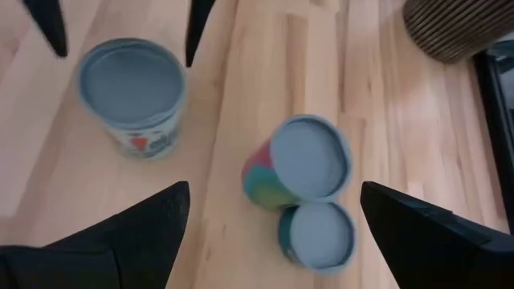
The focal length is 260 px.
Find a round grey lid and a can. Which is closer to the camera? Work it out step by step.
Round grey lid: pixel (322, 227), depth ≈ 23.1 cm
Can: pixel (131, 80), depth ≈ 17.0 cm
Depths: 17.0 < 23.1
Answer: can
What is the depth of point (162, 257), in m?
0.081
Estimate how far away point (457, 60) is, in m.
0.393
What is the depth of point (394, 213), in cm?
8.6
